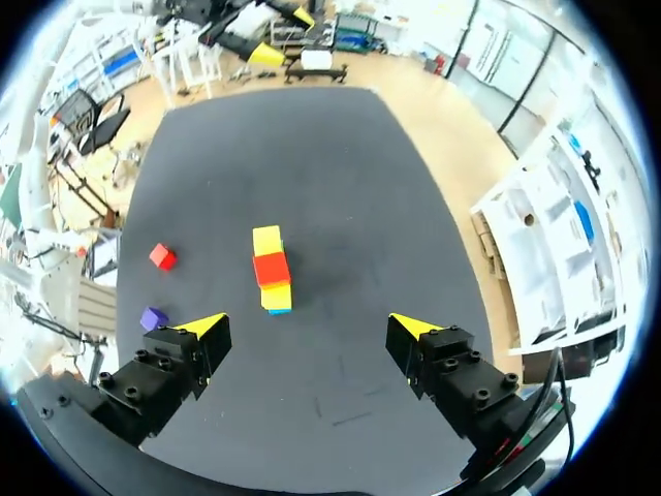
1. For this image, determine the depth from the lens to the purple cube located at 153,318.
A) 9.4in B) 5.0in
A)
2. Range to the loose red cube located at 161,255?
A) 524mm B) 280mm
B)
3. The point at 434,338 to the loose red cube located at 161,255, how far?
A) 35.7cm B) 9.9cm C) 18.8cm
A)
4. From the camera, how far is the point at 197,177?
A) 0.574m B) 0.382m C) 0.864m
B)
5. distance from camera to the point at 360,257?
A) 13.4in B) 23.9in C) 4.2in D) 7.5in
A)
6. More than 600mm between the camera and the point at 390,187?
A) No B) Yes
A)
